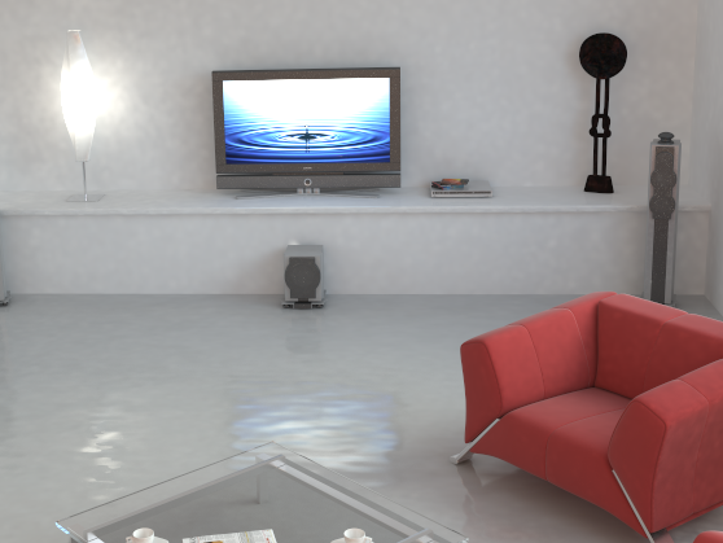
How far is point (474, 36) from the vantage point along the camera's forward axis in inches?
327

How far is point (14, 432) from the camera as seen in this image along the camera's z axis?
5.97m

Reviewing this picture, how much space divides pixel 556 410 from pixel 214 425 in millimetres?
1837

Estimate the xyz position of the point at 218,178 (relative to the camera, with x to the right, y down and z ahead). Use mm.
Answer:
(-1056, -688, 8406)

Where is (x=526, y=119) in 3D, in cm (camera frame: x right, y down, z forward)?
(120, -111, 848)

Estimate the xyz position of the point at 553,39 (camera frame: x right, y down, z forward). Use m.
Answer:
(1.37, -1.66, 8.30)

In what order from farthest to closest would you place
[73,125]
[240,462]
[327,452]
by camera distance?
1. [73,125]
2. [327,452]
3. [240,462]

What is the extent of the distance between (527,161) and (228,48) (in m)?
2.36

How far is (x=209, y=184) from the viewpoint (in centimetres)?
868

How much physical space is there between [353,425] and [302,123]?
9.61 feet

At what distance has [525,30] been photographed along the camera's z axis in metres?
8.30

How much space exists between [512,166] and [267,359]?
265 centimetres

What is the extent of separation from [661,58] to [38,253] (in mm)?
4698

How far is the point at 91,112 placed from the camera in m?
8.21

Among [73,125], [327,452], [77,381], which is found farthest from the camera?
[73,125]

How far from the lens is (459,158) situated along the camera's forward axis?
8570 mm

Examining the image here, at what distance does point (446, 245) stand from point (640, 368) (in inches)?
114

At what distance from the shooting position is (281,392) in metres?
6.50

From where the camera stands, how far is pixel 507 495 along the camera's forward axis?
5.32 m

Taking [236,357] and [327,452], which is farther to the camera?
[236,357]

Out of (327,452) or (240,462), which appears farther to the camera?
(327,452)

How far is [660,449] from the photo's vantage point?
15.1 feet

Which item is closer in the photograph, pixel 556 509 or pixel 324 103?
pixel 556 509
